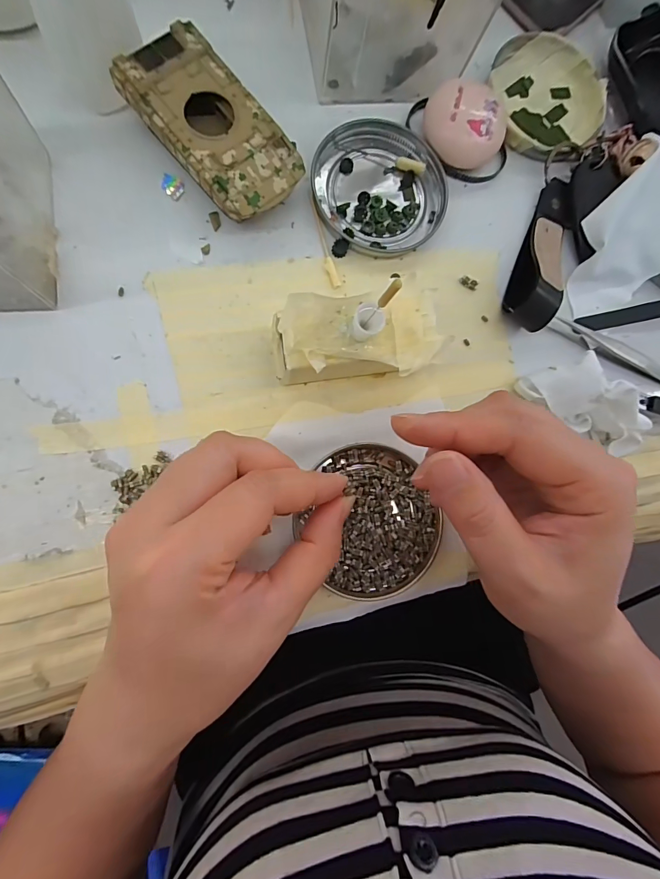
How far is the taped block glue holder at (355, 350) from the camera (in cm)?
20.5
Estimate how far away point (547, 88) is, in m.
0.252
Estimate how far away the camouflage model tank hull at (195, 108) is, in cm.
21.2
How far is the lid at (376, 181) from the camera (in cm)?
23.4
